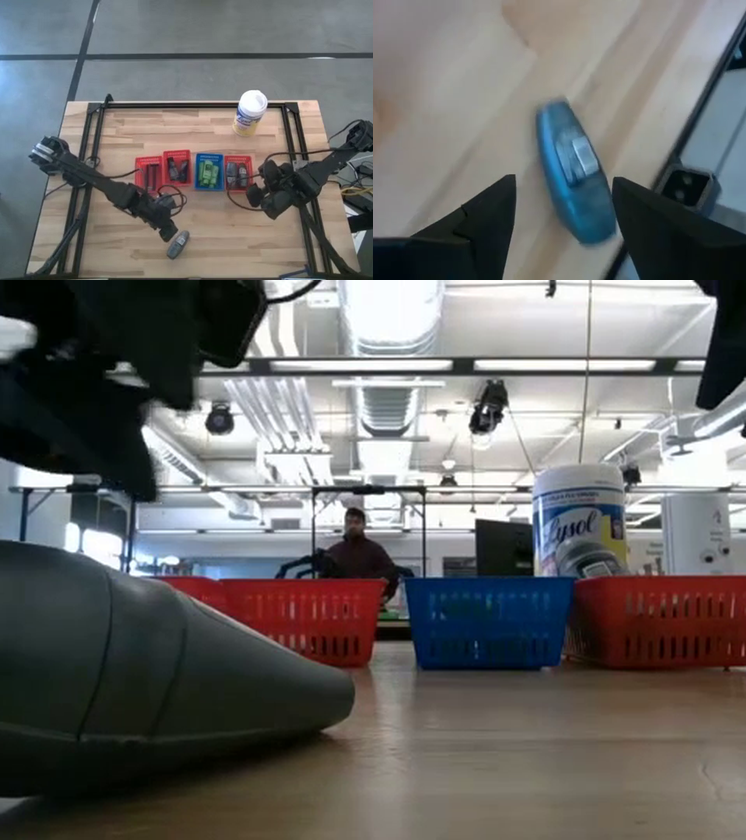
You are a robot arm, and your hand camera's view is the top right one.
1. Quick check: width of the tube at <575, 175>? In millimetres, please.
approximately 41 mm
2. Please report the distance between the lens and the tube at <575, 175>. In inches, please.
approximately 6.9 in
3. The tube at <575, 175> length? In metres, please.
approximately 0.113 m
